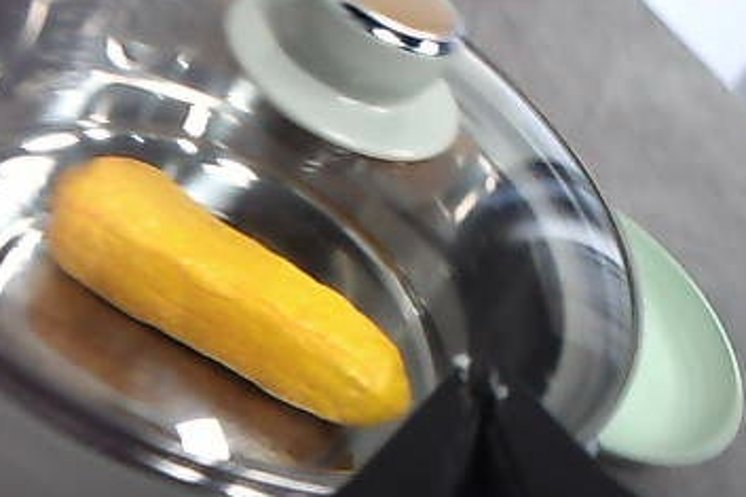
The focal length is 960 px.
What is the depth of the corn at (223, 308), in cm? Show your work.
True size ≈ 4.1 cm
Edge pixels: (196, 349), (266, 245)
Size in the image = √((266 − 196)² + (349 − 245)²) = 125 px
Depth = focal length × true size ÷ size in the image = 960 × 4.1 ÷ 125 = 31.5 cm
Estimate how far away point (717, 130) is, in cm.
90.4
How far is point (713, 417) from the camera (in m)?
0.521
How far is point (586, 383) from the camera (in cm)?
29.9
